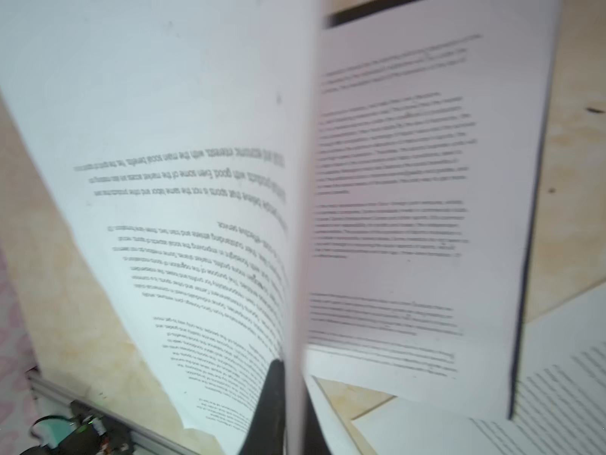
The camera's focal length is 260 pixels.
**Question:** distance from camera to the spot at pixel (426, 261), in m? Just the number.
**Answer:** 0.217

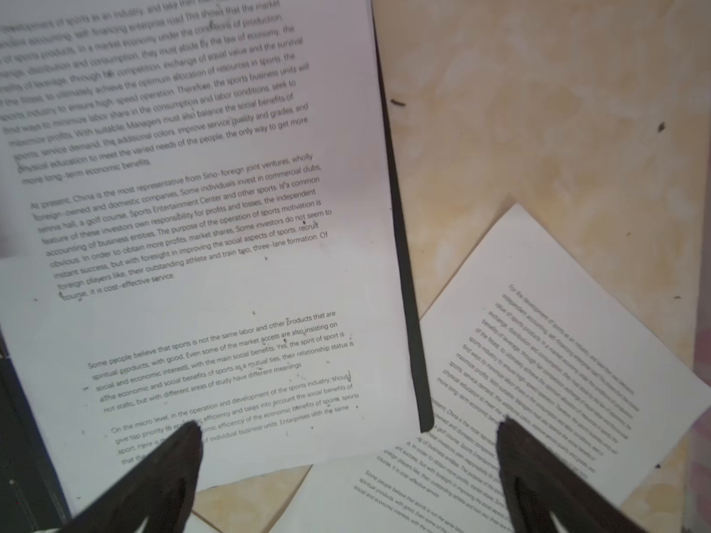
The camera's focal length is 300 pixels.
**Question:** distance from camera to the spot at pixel (601, 196), in m? Just the number.
**Answer:** 0.182

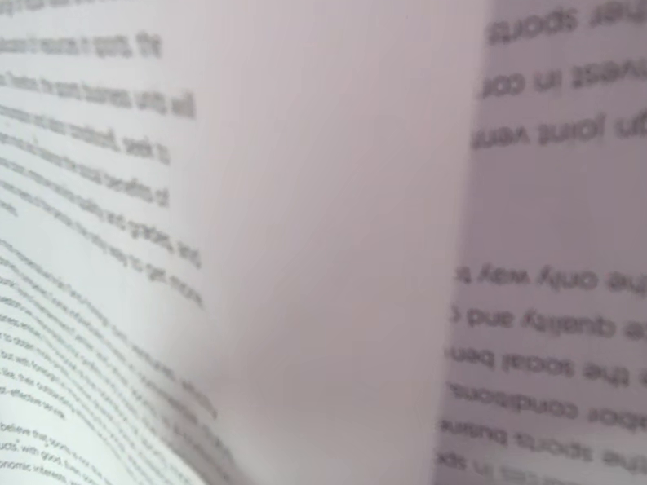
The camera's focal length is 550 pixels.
**Question:** distance from camera to the spot at pixel (633, 52), in m? Just the number.
**Answer:** 0.076

